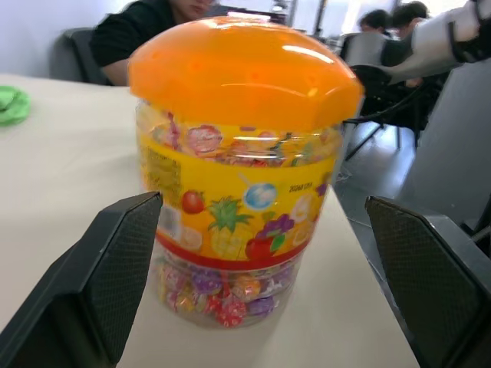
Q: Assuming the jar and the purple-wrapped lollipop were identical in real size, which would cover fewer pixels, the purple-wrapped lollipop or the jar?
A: The purple-wrapped lollipop.
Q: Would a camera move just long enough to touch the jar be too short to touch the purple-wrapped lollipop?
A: Yes.
